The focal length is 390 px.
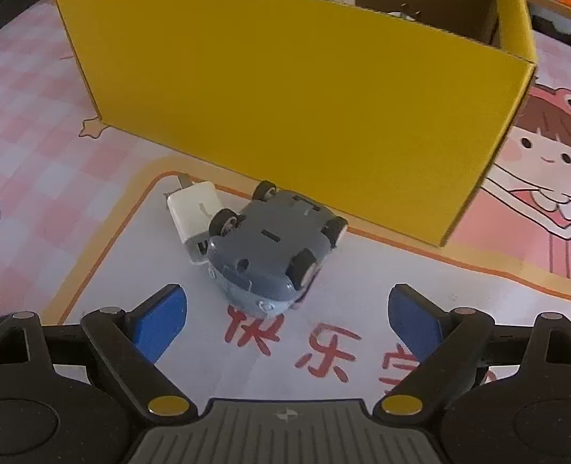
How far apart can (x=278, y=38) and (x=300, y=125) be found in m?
0.044

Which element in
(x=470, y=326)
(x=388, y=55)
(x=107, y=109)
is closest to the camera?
(x=470, y=326)

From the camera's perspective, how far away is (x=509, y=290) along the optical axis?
0.188m

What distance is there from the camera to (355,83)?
140mm

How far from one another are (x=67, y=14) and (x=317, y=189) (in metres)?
0.173

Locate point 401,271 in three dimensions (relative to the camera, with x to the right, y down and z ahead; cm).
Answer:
(5.9, 2.1, 19.6)

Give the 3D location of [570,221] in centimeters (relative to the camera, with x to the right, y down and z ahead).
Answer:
(18.5, -0.2, 21.1)

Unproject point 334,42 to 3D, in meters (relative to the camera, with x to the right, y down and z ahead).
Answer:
(0.018, -0.067, 0.129)

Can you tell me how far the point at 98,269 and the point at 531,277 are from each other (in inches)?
9.35

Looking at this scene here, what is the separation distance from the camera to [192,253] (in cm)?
18.7

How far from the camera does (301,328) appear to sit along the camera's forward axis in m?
0.181

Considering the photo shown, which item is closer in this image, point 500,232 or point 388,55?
point 388,55

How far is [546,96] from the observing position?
27.9 centimetres

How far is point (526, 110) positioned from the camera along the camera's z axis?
267mm

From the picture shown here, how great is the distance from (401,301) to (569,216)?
6.87 inches

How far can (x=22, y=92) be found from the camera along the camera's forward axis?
0.281m

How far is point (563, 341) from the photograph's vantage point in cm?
7.3

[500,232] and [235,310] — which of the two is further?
[500,232]

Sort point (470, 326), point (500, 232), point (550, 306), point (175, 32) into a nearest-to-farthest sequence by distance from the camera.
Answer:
1. point (470, 326)
2. point (175, 32)
3. point (550, 306)
4. point (500, 232)

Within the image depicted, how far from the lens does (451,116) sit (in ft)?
0.436

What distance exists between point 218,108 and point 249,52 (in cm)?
4.3

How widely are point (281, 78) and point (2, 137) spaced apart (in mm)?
244

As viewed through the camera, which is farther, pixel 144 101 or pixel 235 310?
pixel 144 101
